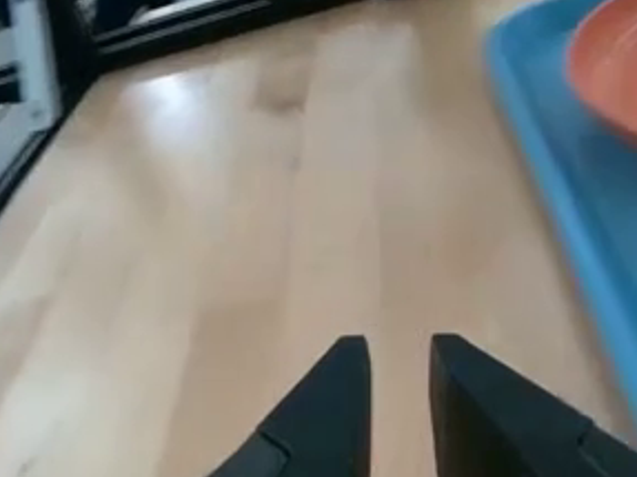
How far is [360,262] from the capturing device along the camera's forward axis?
345 millimetres

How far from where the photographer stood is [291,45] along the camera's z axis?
612mm

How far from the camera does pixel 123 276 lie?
397 mm

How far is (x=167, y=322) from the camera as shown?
0.352 m

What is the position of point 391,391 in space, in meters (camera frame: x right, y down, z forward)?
(0.028, 0.059, 0.275)

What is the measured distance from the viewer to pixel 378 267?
1.108 feet

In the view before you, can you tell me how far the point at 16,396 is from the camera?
0.342m

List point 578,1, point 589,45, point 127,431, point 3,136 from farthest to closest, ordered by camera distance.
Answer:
point 3,136 → point 578,1 → point 589,45 → point 127,431

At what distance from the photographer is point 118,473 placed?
0.285 m

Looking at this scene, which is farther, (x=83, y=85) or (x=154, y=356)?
(x=83, y=85)

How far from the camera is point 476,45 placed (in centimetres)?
50.5

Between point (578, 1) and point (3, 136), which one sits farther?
point (3, 136)

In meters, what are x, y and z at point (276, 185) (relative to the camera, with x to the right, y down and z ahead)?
(-0.025, -0.032, 0.430)

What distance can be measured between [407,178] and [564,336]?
0.147 meters

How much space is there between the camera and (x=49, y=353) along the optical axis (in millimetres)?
361

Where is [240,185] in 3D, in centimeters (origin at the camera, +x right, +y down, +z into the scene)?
(-4.7, -3.2, 44.2)

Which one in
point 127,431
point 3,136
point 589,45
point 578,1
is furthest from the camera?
point 3,136

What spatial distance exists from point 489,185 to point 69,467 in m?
0.234

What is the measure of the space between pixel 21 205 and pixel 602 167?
387mm

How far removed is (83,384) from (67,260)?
0.116m

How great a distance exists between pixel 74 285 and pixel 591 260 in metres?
0.277

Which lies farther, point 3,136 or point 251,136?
point 3,136

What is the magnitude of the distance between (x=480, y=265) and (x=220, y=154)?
0.745ft
